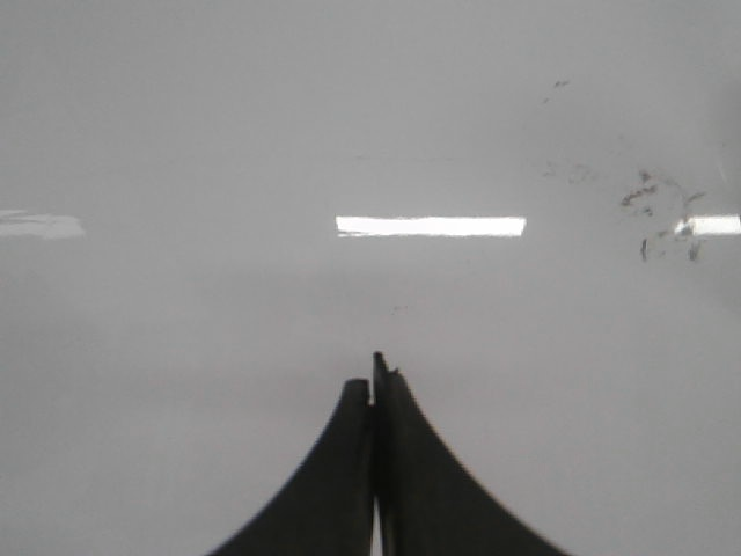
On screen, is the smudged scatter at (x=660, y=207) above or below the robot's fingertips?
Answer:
above
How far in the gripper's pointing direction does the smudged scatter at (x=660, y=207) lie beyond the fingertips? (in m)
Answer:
0.255
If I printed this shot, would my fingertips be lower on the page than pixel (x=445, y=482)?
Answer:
no
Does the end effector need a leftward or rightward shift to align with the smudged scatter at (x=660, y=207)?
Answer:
right
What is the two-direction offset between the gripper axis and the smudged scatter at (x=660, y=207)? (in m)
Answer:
right 0.180, then down 0.023
